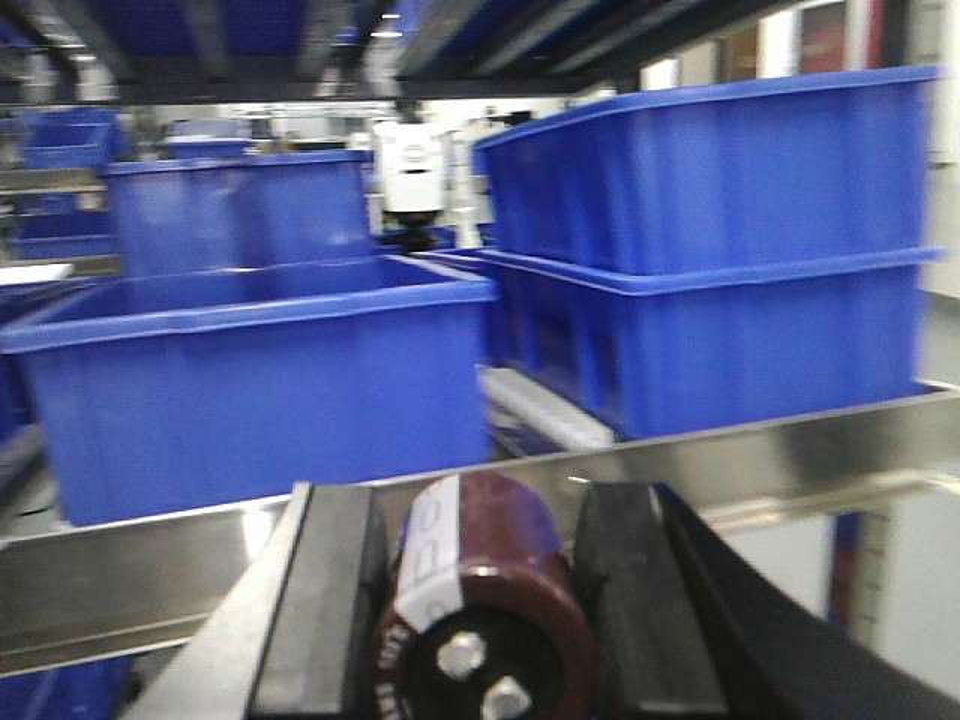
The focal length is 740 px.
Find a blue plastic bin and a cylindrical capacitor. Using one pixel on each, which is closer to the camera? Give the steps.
Blue plastic bin: at (804, 165), depth ≈ 69.3 cm
Cylindrical capacitor: at (485, 638), depth ≈ 9.2 cm
Compare the depths: 9.2 < 69.3
Closer to the camera: cylindrical capacitor
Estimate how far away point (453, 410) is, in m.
0.637
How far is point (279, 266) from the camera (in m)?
1.148
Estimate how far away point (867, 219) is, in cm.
71.7
